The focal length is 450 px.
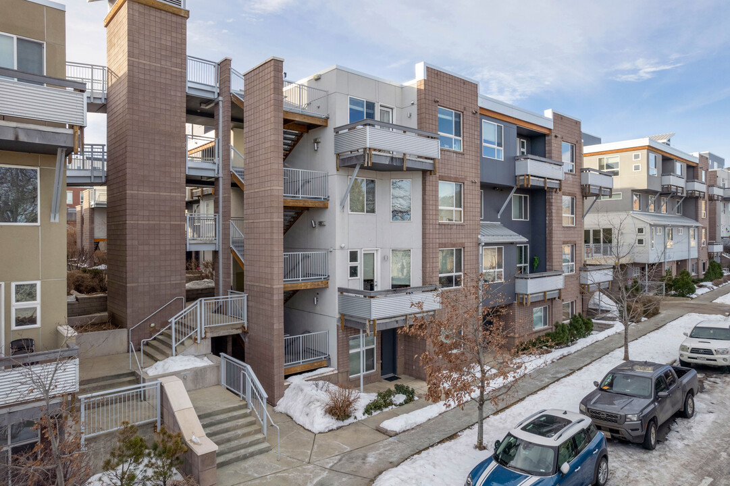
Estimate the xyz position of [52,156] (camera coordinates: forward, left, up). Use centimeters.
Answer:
(1283, 889, 245)

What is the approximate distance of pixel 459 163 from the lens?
20484mm

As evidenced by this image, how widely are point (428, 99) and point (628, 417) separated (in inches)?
533

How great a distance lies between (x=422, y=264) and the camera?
1944 cm

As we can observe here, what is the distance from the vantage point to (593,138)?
45781 millimetres

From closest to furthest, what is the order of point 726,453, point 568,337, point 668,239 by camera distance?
point 726,453 → point 568,337 → point 668,239

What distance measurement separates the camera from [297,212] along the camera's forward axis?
1898 centimetres

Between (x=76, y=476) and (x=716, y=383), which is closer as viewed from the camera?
(x=76, y=476)

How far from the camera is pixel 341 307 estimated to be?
1720cm

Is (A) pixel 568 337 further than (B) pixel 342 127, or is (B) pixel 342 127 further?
(A) pixel 568 337

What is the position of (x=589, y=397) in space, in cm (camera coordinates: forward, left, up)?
(1287, -639, -442)

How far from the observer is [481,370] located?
11742 mm

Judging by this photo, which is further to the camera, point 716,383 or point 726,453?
point 716,383

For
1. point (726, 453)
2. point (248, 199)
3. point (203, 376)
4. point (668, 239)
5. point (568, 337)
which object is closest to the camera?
point (726, 453)

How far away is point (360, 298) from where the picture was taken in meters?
16.5

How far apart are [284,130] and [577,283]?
20152 mm

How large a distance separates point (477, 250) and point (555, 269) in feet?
22.6

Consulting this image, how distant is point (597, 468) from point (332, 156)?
12.9 metres

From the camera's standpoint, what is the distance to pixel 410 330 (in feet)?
43.6

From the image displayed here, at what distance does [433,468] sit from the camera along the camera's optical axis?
11.1 metres

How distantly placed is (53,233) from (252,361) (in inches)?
302

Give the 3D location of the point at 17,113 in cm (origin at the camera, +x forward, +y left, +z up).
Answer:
(1088, 839, 312)

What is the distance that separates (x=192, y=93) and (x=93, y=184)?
5568mm
